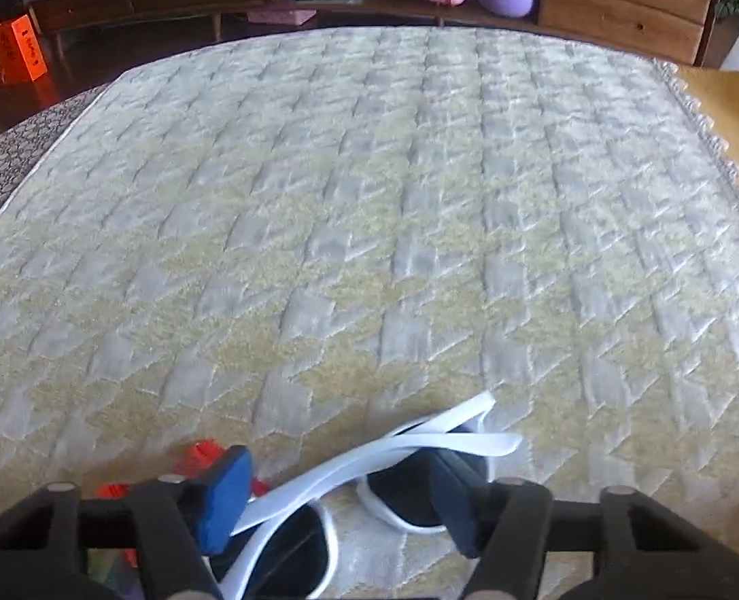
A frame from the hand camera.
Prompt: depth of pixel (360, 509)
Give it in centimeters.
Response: 16.5

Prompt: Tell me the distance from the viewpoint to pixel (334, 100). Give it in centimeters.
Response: 34.4

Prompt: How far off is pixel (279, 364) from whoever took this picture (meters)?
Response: 0.207

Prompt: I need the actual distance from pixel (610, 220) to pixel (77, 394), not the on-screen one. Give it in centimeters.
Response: 28.7

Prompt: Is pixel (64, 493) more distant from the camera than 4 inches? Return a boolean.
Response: false

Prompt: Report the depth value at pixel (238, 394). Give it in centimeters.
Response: 19.8

